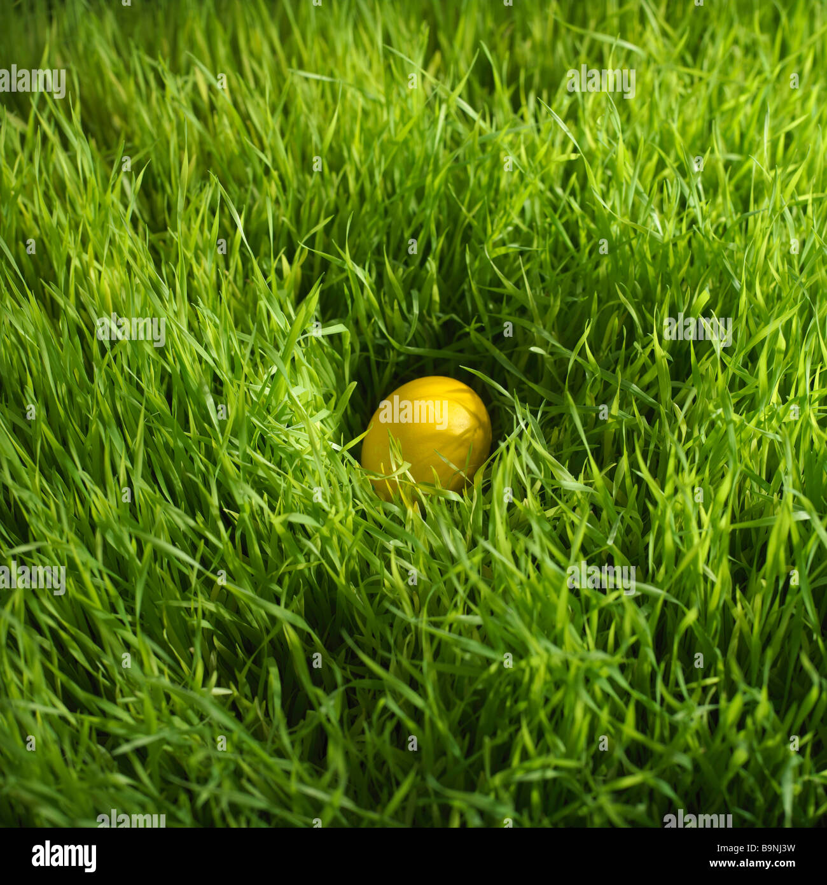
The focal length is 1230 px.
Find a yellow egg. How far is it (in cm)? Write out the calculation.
Pixel: (428, 433)
Edge pixels: (362, 458), (487, 412)
Size in the image = sqrt((487 - 362)^2 + (458 - 412)^2) = 133 px
Real size ≈ 4.9 cm
Distance = focal length * real size / size in the image = 1230 * 4.9 / 133 = 45.3 cm
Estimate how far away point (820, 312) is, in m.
0.45
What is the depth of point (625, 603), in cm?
38.4
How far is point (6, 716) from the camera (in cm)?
38.9
